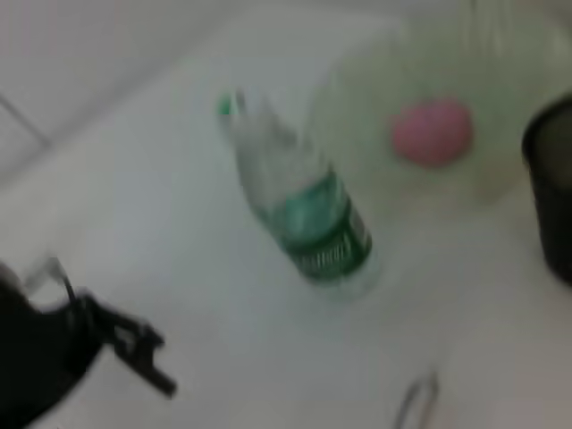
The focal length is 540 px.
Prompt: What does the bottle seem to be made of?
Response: It seems to be made of clear plastic.

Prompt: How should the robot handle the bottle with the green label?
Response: Grip it gently around the middle so that its thin sides aren't crushed.

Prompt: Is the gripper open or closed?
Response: The dark jaw at the lower left is only partly in view, so it isn't clear whether the gripper is open or closed.

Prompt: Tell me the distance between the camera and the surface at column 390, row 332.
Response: The camera is 36.6cm from the surface at column 390, row 332.

